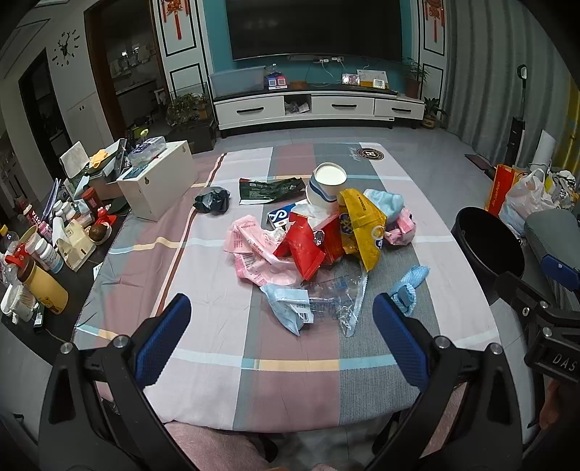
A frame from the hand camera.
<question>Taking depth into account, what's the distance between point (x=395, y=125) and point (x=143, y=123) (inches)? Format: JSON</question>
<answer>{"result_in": 130.0}</answer>
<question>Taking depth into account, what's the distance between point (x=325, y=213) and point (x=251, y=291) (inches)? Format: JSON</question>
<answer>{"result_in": 6.6}</answer>
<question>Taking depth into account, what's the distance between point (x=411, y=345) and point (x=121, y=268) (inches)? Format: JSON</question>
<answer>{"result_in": 18.8}</answer>
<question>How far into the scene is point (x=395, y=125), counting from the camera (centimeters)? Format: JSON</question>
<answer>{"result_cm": 190.2}</answer>
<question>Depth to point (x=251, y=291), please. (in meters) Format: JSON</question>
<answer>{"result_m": 0.321}</answer>
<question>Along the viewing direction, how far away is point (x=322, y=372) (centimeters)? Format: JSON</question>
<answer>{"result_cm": 23.1}</answer>
